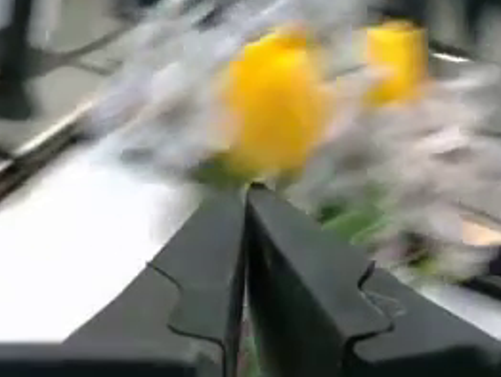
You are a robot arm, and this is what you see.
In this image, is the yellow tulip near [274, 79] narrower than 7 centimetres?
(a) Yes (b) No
a
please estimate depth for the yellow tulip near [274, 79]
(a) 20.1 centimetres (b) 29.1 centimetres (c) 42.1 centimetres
a
